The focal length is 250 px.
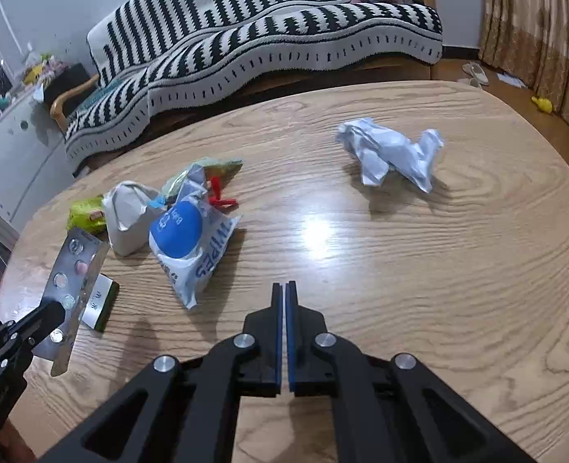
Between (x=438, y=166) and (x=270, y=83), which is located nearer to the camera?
(x=438, y=166)

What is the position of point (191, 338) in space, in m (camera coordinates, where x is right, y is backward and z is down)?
(-0.069, -0.166, 0.080)

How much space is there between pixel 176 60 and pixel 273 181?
809 mm

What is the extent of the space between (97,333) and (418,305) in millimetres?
283

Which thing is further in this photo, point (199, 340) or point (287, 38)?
point (287, 38)

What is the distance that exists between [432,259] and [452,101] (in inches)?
9.35

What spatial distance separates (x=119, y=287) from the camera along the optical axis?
0.212 m

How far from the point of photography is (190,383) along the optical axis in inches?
2.49

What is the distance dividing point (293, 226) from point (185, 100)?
0.774 meters

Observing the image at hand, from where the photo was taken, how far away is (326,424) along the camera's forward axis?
0.375 feet

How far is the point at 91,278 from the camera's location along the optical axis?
14.0 cm

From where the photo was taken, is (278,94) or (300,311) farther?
(278,94)

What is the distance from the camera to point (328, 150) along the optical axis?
0.239 meters

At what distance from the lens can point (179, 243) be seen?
0.543ft

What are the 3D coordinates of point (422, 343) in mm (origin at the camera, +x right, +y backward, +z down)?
(84, -126, 68)

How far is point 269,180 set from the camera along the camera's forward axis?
236mm

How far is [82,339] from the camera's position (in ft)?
0.615

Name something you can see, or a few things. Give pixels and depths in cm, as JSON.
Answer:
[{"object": "crumpled paper", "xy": [393, 157], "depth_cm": 16.7}, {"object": "wipes packet", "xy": [186, 248], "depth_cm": 16.6}]
